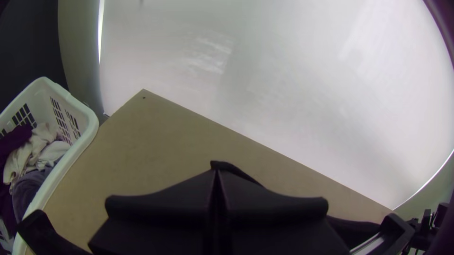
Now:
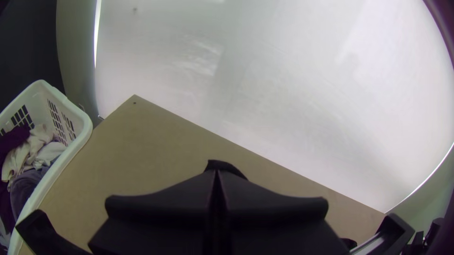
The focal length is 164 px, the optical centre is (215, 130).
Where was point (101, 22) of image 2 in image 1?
[105, 17]
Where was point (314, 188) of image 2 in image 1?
[327, 184]
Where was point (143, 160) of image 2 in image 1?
[154, 158]
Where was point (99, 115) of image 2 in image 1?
[104, 113]
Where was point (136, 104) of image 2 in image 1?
[145, 99]
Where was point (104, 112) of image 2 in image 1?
[110, 108]
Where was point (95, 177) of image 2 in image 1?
[103, 178]
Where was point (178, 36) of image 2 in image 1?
[187, 29]
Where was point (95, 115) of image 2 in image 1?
[100, 112]
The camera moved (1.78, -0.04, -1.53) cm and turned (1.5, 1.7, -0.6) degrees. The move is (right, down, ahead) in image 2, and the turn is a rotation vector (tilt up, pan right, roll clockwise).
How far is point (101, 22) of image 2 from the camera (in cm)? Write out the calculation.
In image 1: (105, 17)
Lens distortion: too large to triangulate
Depth ≈ 38.4 cm
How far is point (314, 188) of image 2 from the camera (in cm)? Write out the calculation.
In image 1: (327, 184)
Lens distortion: too large to triangulate
Depth ≈ 34.3 cm
